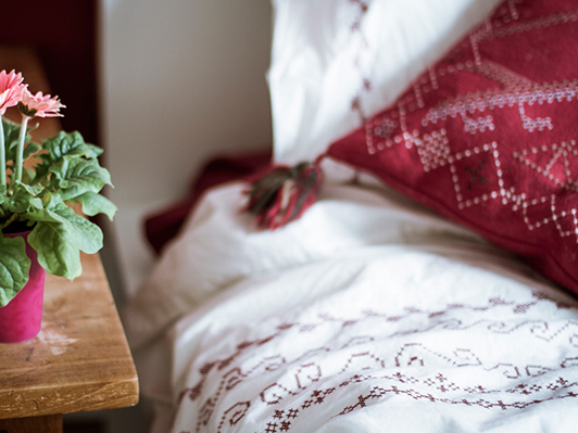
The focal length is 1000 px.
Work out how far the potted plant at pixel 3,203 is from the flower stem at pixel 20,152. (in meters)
approx. 0.049 meters

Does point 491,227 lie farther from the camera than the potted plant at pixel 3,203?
yes

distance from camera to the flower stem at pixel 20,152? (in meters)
approx. 0.888 meters

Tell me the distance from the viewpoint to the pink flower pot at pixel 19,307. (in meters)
approx. 0.903 meters

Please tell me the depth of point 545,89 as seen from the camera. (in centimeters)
approx. 111.7 centimeters

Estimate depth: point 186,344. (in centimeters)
approx. 115.1 centimeters

